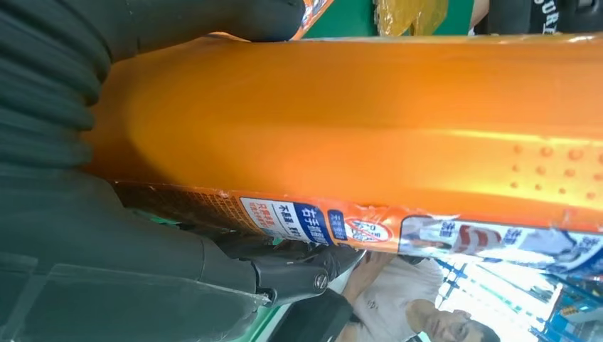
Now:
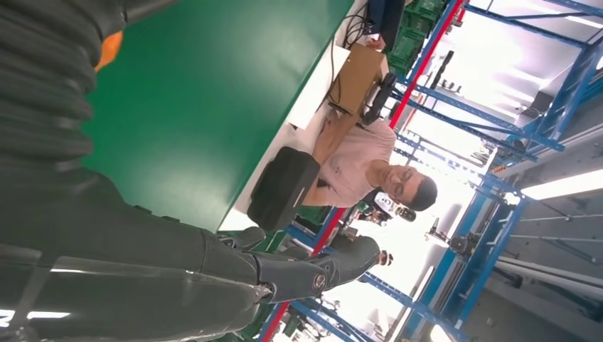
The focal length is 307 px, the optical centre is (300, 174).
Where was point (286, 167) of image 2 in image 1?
[313, 314]
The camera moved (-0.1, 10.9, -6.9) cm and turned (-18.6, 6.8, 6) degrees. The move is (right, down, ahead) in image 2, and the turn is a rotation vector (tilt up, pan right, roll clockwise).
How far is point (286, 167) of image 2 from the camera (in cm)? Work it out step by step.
In image 1: (313, 314)
Lens distortion: small
With the camera's turn undone = (313, 314) rotated by (18.6, -6.8, -6) degrees = (285, 206)
Disparity in y = 206 - 167 = 39 px
Pixels from centre = 206 - 174 = 32 px
Depth = (focal length * move down - pixels from centre * move ahead) / disparity = (307 * 10.9 - 32 * (-6.9)) / 39 = (3346.3 - (-220.8)) / 39 = 3567.1 / 39 = 91.5 cm
